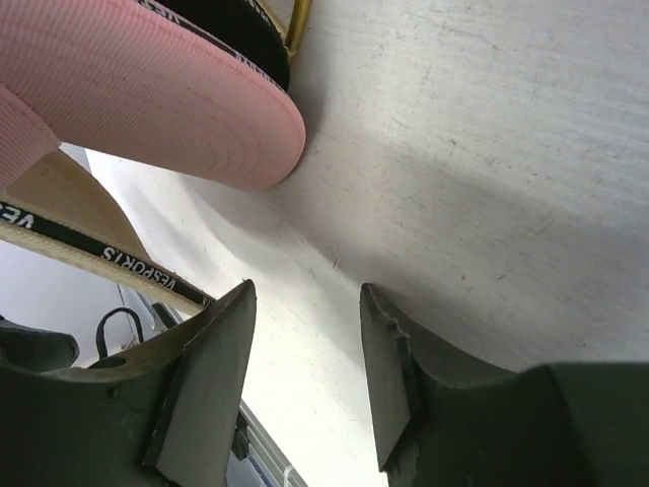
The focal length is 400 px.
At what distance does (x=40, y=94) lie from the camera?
0.283 ft

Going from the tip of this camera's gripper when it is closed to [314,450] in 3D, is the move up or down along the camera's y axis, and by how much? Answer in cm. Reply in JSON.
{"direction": "down", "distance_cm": 10.7}

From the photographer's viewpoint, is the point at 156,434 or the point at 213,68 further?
the point at 213,68

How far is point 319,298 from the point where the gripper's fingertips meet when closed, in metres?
0.03

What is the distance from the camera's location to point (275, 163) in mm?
140

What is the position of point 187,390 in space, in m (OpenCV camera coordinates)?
(-0.027, 0.027, 0.076)

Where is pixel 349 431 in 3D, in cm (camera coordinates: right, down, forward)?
(1.2, 9.2, 19.9)

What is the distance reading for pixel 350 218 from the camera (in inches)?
5.52

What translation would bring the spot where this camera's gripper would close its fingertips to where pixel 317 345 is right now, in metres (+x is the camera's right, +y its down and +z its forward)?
(0.003, 0.030, 0.042)

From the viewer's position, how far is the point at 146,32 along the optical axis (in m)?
0.09

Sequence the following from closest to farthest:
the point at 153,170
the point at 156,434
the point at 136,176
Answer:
1. the point at 156,434
2. the point at 153,170
3. the point at 136,176

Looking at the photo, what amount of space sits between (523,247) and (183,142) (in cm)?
9.6

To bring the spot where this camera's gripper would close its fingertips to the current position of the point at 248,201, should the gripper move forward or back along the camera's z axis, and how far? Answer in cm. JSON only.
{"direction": "forward", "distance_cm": 4.4}

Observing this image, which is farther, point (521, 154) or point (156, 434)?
point (521, 154)

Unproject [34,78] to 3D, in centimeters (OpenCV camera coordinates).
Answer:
(-6.1, -3.6, 8.3)

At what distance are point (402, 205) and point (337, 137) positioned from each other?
32mm

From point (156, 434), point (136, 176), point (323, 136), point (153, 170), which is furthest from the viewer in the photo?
point (136, 176)

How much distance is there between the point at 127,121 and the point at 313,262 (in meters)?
0.09

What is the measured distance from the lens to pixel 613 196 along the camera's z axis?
7.7 centimetres

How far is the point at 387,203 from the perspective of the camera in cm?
12.4

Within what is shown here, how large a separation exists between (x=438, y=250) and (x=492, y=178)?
0.03 metres

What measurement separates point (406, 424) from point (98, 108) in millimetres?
98

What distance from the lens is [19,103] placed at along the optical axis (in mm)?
87

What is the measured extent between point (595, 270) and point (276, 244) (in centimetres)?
13.2

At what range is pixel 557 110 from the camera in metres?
0.08

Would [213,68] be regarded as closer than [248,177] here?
Yes

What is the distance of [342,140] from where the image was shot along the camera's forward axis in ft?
0.42
